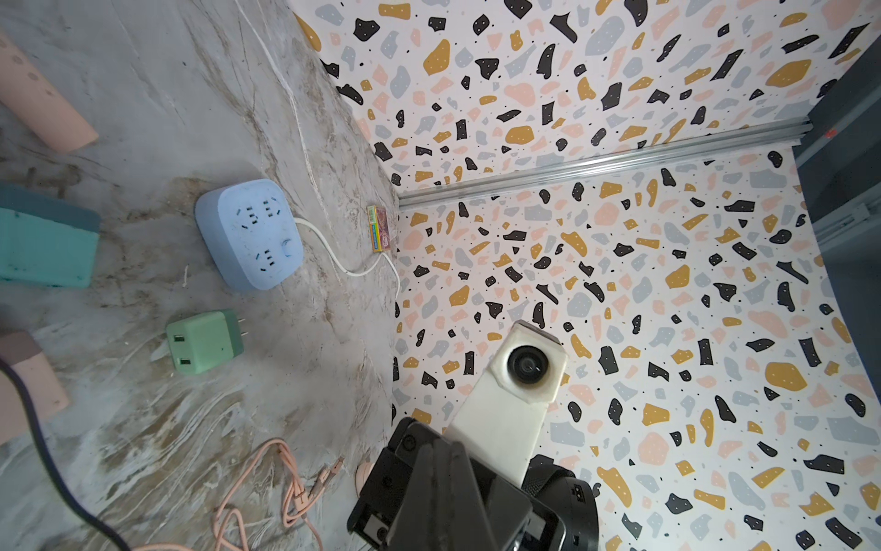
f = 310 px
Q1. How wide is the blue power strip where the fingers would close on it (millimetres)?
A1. Approximately 94 mm.

